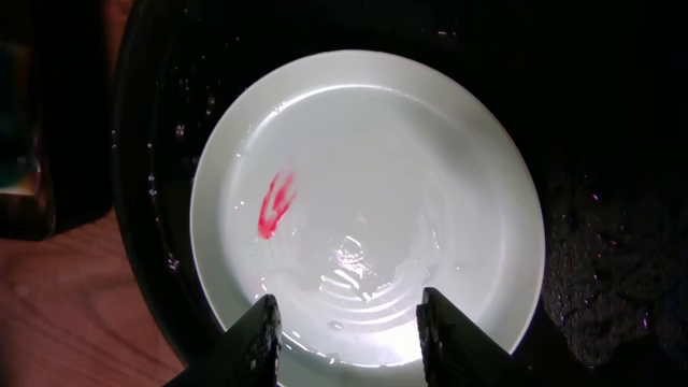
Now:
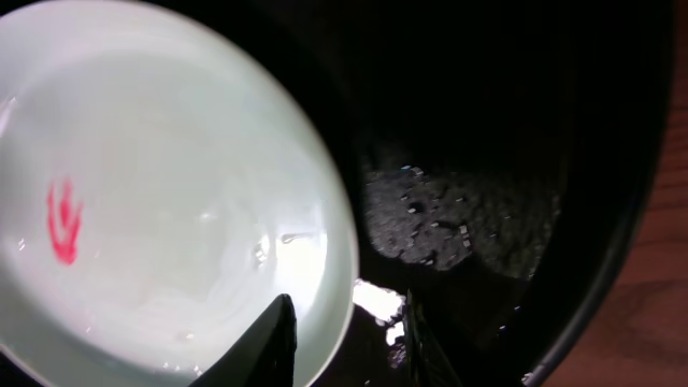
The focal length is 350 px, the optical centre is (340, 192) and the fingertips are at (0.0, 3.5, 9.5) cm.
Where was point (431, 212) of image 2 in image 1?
[617, 282]
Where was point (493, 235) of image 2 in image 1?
[681, 323]
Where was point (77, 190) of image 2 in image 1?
[296, 183]
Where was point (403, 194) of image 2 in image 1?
[592, 258]
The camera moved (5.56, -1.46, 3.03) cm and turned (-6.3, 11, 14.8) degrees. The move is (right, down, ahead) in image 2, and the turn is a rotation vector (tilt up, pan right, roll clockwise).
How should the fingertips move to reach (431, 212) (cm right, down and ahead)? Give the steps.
In image 1: (617, 282)
Lens distortion: small
Without the rotation = (617, 282) rotated by (6.3, -11, -14.8) degrees = (526, 178)
Shift in x = 526 − 431 = 95 px
Pixels from centre = 526 − 340 = 186 px
Depth = (focal length × move right − pixels from centre × move ahead) ÷ shift = (350 × 5.56 − 186 × 3.03) ÷ 95 = (1946 − 563.58) ÷ 95 = 1382.42 ÷ 95 = 14.6 cm
Right of the camera = (x − centre x) × depth ÷ focal length = (431 − 340) × 14.6 ÷ 350 = 3.8 cm
Down from the camera = (y − centre y) × depth ÷ focal length = (212 − 192) × 14.6 ÷ 350 = 0.8 cm
From the fingertips = (right, down, depth) − fingertips = (3.8, 0.8, 14.6) − (0.0, 3.5, 9.5) = (3.8, -2.7, 5.1) cm
Would the fingertips close on that exact spot? no
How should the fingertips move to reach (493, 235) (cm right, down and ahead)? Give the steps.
In image 1: (681, 323)
Lens distortion: small
Without the rotation = (681, 323) rotated by (6.3, -11, -14.8) degrees = (578, 198)
Shift in x = 578 − 493 = 85 px
Pixels from centre = 578 − 340 = 238 px
Depth = (focal length × move right − pixels from centre × move ahead) ÷ shift = (350 × 5.56 − 238 × 3.03) ÷ 85 = (1946 − 721.14) ÷ 85 = 1224.86 ÷ 85 = 14.4 cm
Right of the camera = (x − centre x) × depth ÷ focal length = (493 − 340) × 14.4 ÷ 350 = 6.3 cm
Down from the camera = (y − centre y) × depth ÷ focal length = (235 − 192) × 14.4 ÷ 350 = 1.8 cm
From the fingertips = (right, down, depth) − fingertips = (6.3, 1.8, 14.4) − (0.0, 3.5, 9.5) = (6.3, -1.7, 4.9) cm
Would the fingertips close on that exact spot? no
